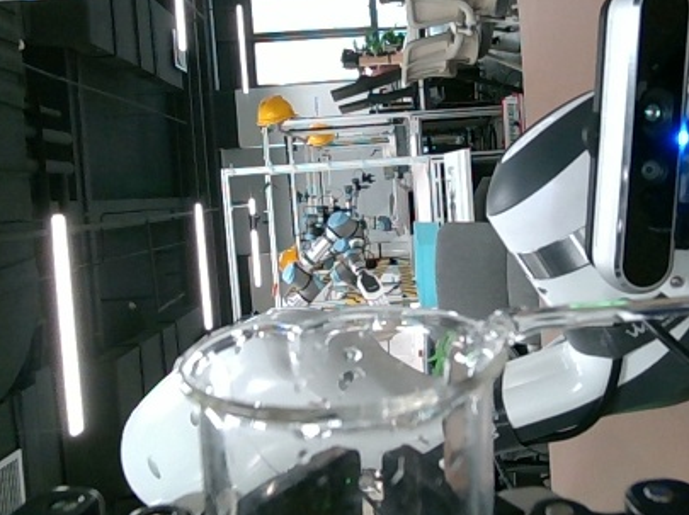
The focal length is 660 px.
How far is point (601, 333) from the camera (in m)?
0.299
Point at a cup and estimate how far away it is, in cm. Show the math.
Position in the image: (346, 456)
Endpoints: (203, 459), (492, 459)
Span in pixels = 492 - 203 = 289 px
Real span ≈ 4.5 cm
Depth = focal length · real span / span in pixels = 660 · 4.5 / 289 = 10.3 cm
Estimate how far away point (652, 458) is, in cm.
79.2
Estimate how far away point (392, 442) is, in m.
0.099
